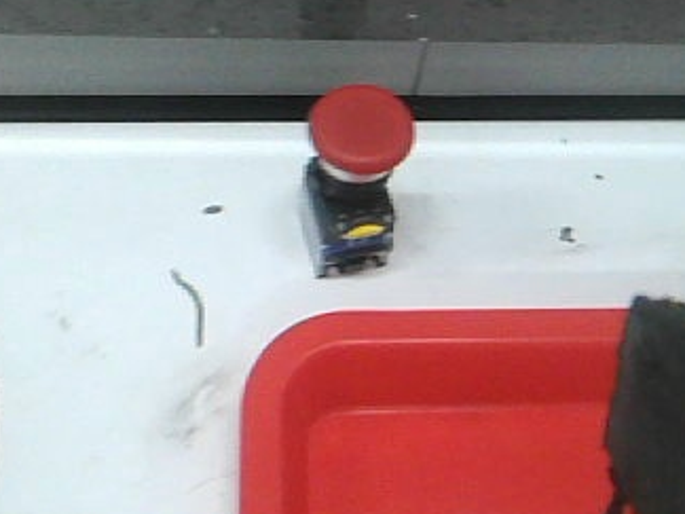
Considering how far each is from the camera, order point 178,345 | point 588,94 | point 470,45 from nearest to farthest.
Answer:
point 178,345 < point 470,45 < point 588,94

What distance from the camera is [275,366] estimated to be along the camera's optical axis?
0.36 meters

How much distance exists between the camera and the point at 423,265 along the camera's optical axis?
0.42m

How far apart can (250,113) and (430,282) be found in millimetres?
114

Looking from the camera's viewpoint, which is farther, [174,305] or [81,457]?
[174,305]

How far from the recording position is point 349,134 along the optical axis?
361mm

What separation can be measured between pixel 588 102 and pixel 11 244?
0.864ft

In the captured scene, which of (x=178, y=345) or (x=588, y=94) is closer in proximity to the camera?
(x=178, y=345)

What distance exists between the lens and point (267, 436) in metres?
0.35

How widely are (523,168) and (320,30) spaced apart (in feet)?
0.37

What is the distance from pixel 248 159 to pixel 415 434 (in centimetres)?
14.0

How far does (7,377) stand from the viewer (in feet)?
1.26

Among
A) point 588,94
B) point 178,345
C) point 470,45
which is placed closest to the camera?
point 178,345

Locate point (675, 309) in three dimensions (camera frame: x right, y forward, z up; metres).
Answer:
(0.032, 0.104, -0.005)

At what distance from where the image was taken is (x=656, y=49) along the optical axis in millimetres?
439

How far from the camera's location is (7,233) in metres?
0.42

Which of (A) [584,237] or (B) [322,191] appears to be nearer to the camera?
(B) [322,191]

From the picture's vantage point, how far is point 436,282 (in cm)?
41.9

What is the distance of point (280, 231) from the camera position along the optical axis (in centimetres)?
42.7

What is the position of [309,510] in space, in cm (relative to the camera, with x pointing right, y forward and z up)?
(-1.1, 36.4, -8.4)

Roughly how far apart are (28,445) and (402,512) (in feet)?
0.43

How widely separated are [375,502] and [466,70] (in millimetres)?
187

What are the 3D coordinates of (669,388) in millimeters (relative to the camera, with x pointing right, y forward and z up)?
(31, 102, -12)
